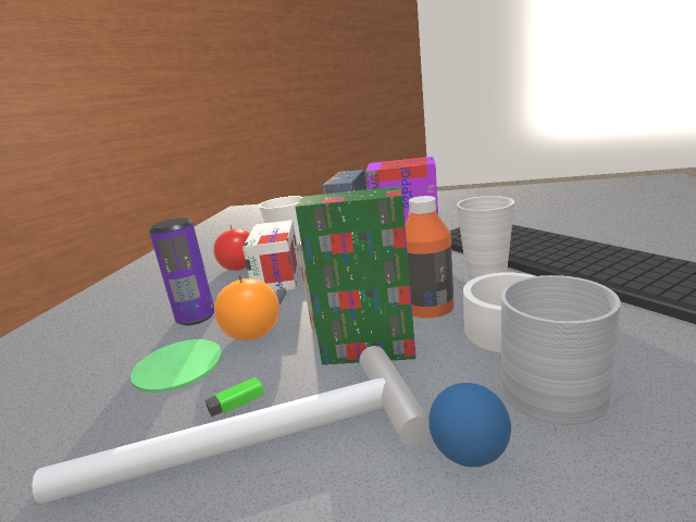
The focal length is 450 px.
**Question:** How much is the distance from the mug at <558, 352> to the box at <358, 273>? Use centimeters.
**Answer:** 18.2 centimeters

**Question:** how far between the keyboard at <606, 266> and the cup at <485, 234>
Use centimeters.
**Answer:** 16.1 centimeters

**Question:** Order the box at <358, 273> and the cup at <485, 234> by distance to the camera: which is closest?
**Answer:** the box

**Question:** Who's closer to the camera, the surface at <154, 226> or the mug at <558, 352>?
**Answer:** the mug at <558, 352>

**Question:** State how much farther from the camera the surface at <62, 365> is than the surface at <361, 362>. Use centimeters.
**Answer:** 9.9 centimeters

